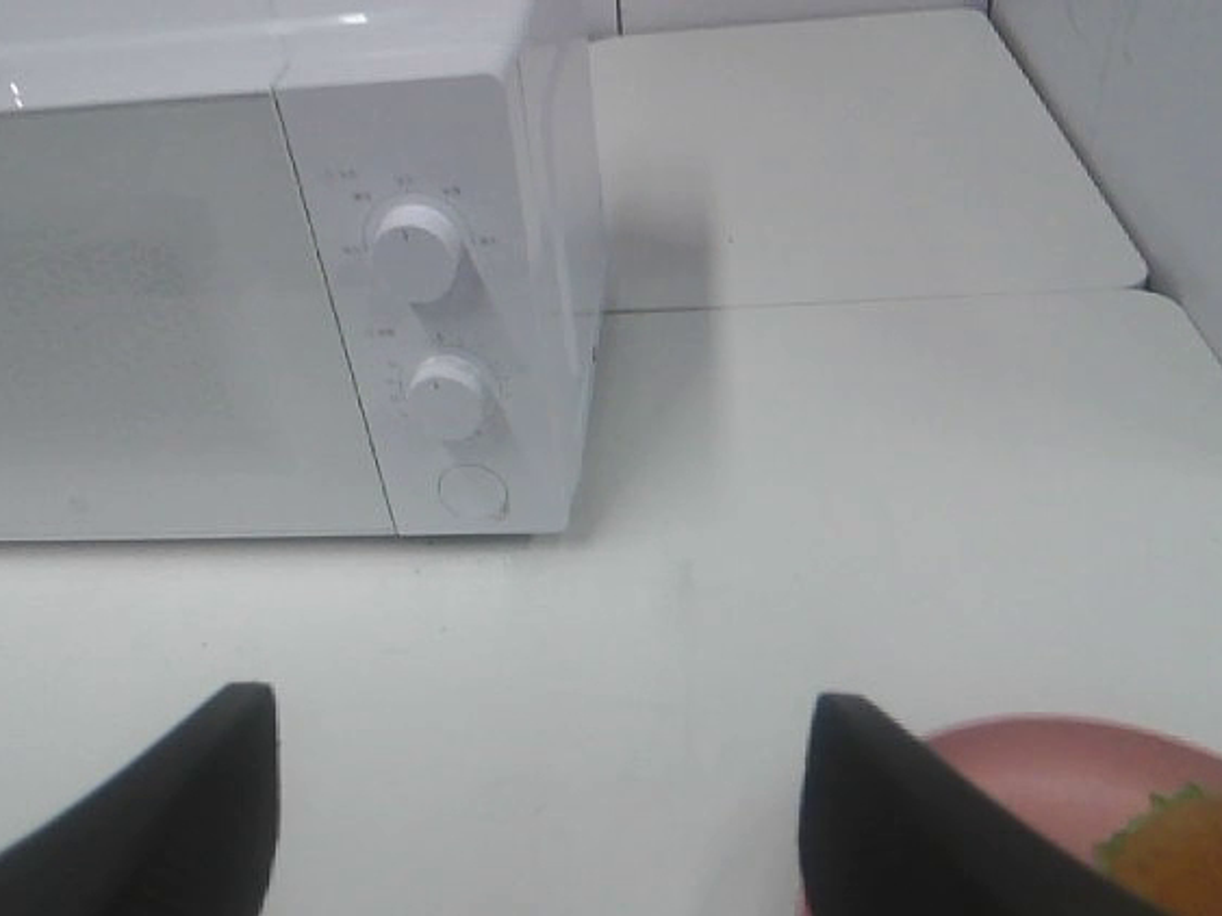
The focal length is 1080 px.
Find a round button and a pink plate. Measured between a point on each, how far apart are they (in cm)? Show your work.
Round button: pixel (419, 248), depth ≈ 43.5 cm
Pink plate: pixel (1075, 780), depth ≈ 42.5 cm
Gap in the image plane ≈ 33.0 cm
Depth gap = 43.5 − 42.5 = 1.0 cm
Distance = √(gap in the image plane² + depth gap²) = √(33.0² + 1.0²) = 33.0 cm
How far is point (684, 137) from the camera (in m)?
0.922
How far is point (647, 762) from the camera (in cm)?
45.7
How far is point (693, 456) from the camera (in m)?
0.604
